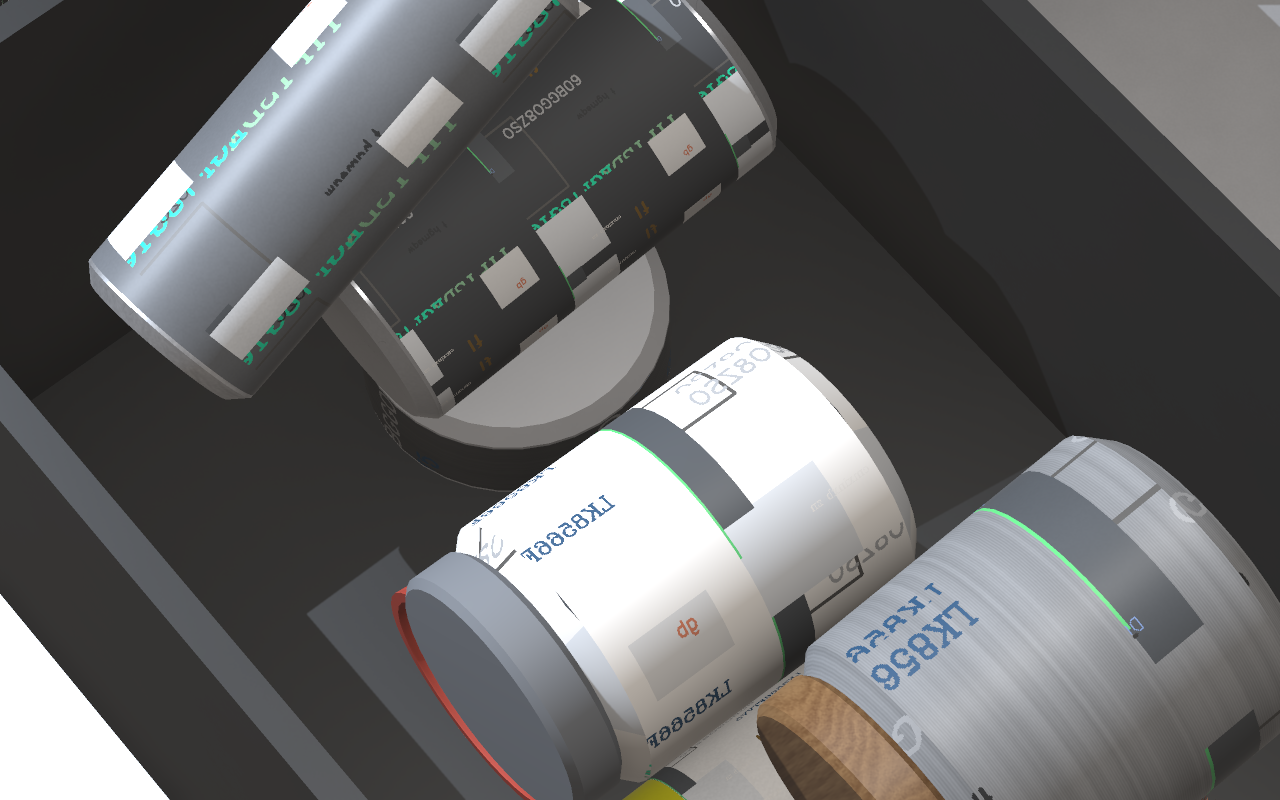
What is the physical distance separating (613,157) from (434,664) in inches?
5.62

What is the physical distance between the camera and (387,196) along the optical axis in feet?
3.68

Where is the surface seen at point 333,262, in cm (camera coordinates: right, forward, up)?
(-7.5, 112.4, 3.4)

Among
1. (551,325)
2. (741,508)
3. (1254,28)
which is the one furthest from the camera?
(1254,28)

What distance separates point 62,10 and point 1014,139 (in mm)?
239

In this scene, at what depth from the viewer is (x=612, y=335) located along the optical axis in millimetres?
1222

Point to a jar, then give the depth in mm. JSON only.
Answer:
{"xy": [662, 572], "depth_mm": 1077}

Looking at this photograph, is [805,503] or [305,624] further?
[305,624]

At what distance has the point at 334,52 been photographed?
1.11 metres

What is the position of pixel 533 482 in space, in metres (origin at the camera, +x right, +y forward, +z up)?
(-0.026, 1.103, -0.020)

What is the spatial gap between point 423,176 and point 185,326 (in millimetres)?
70

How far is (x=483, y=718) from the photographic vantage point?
3.652 ft

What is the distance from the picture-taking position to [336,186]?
3.656 ft

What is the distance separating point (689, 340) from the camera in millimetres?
1260

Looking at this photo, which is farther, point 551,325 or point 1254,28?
point 1254,28

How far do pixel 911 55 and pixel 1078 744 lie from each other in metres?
0.21

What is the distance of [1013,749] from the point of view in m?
1.04

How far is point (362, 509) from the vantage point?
4.064 ft
